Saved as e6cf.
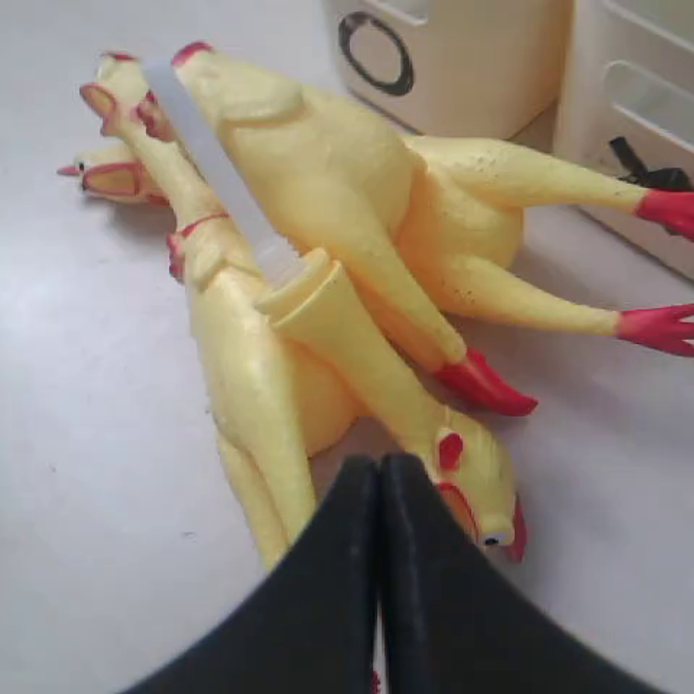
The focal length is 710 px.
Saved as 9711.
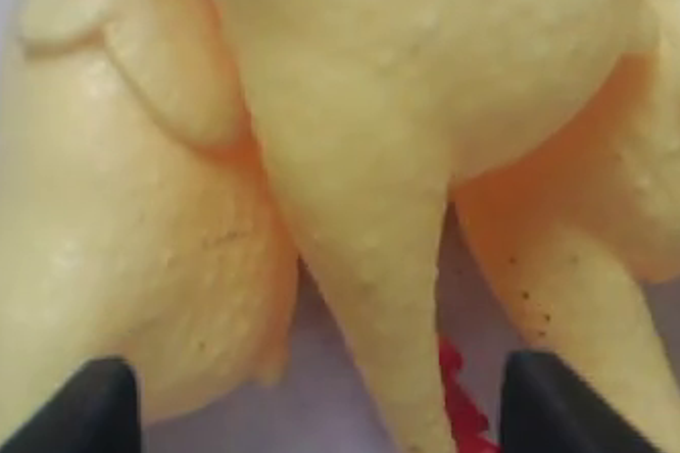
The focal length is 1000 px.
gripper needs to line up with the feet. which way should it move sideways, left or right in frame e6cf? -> Right
